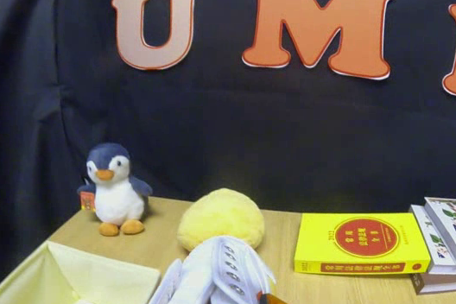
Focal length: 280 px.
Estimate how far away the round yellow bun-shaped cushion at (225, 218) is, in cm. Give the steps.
Physical size: about 15.2 cm
Endpoints: (181, 221), (262, 216)
Apparent size = sqrt((262 - 181)^2 + (221 - 216)^2) = 81 px
Depth = focal length * physical size / apparent size = 280 * 15.2 / 81 = 52.5 cm
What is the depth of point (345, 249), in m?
0.502
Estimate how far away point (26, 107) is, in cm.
70.2
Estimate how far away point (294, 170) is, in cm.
76.1
